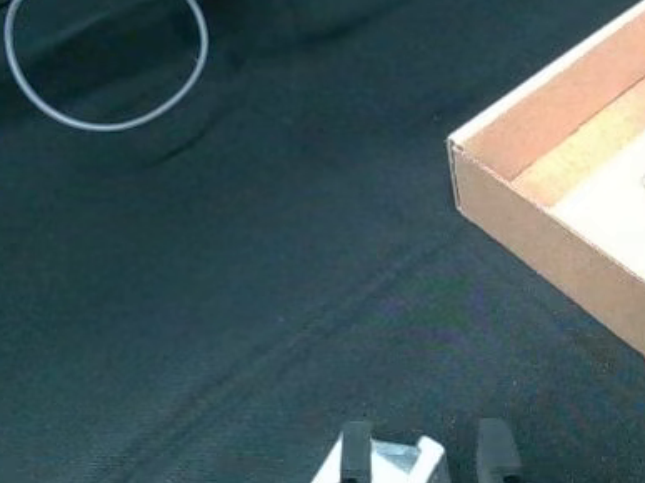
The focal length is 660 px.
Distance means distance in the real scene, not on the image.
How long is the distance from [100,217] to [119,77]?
0.340ft

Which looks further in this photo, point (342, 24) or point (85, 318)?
point (342, 24)

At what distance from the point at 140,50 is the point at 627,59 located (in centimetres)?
26.4

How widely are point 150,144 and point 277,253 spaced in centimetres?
10.5

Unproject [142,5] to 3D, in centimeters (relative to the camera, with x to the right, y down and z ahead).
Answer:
(-11.1, -14.7, 41.2)

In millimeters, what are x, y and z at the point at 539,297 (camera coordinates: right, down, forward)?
(78, 20, 232)

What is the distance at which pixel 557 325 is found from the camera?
0.224 metres

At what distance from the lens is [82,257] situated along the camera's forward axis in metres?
0.294

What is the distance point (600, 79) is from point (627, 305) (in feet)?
0.364

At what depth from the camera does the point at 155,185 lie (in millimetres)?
312

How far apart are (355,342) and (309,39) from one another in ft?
0.627

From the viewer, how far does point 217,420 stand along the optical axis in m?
0.232

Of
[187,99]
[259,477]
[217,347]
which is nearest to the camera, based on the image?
[259,477]

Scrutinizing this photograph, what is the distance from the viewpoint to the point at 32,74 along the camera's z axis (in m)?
0.391

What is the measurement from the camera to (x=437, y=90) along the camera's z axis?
0.311 metres

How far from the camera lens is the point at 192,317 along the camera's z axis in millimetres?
262

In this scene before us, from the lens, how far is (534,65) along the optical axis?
1.016 feet

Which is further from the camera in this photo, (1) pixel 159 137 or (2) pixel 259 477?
(1) pixel 159 137

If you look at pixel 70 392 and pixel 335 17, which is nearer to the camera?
pixel 70 392

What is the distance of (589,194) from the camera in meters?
0.252

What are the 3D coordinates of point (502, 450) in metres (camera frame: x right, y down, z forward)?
(0.041, 0.048, 0.148)

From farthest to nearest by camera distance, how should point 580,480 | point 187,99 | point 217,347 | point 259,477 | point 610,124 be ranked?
point 187,99 → point 610,124 → point 217,347 → point 259,477 → point 580,480

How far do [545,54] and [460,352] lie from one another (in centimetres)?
16.9
